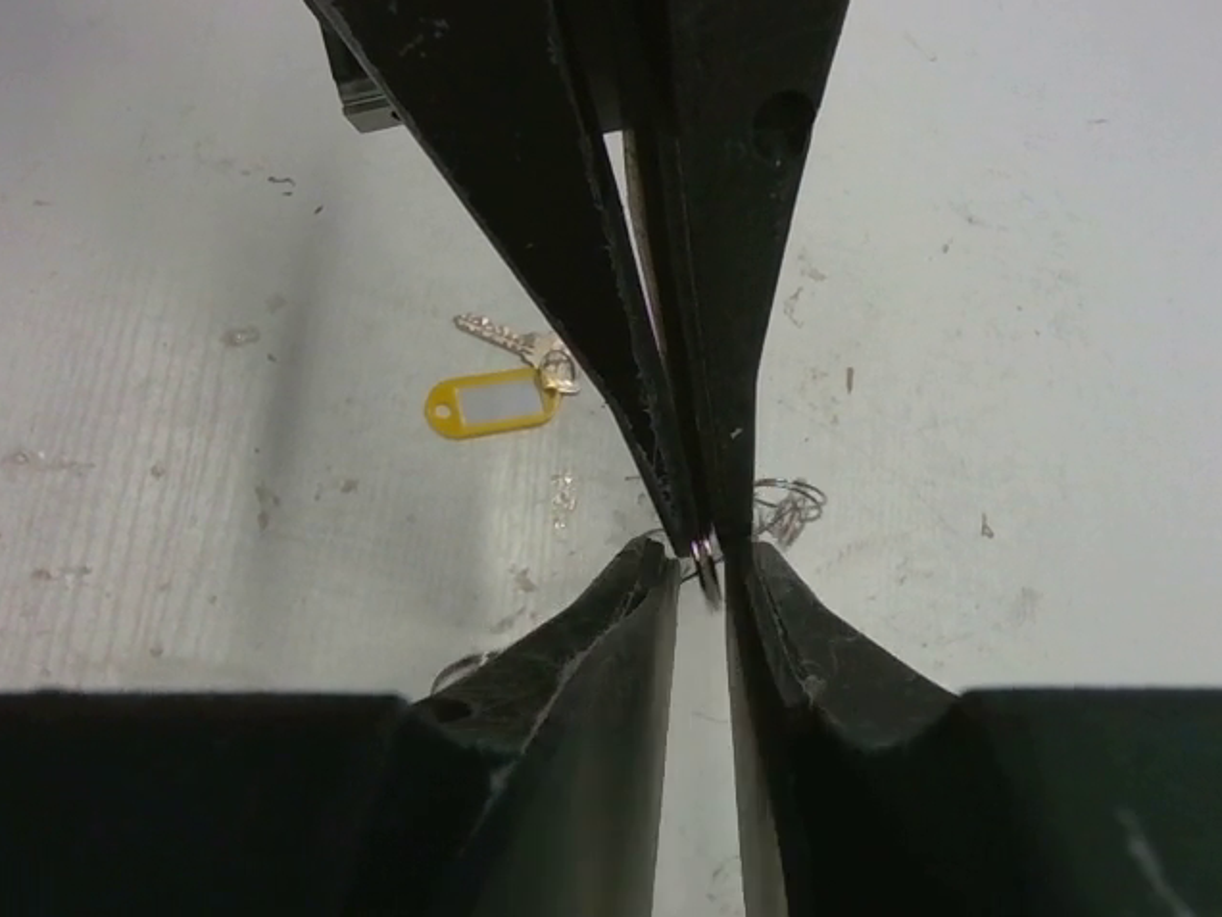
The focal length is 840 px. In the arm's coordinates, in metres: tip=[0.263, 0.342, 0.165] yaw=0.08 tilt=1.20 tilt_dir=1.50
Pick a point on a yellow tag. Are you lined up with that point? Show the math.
Yellow tag: pixel (479, 404)
Where the gripper would land if lowered straight down: (697, 562)
Offset right in the image ≈ -0.027 m
Offset up in the image ≈ 0.084 m
Image right, in the arm's axes = (cos(yaw), sin(yaw)) = (cos(0.08), sin(0.08)) = (0.997, 0.080)
Image up, in the arm's axes = (-sin(yaw), cos(yaw)) = (-0.080, 0.997)
Move = offset right × image right + offset up × image up = -0.027 × (0.997, 0.080) + 0.084 × (-0.080, 0.997) = (-0.034, 0.082) m
Goal = tip + move = (0.263, 0.342) + (-0.034, 0.082) = (0.229, 0.424) m
Distance to move = √((-0.034)² + 0.082²) = 0.089 m
Lined up (within 0.02 m)? 0.089 ≥ 0.02, so no
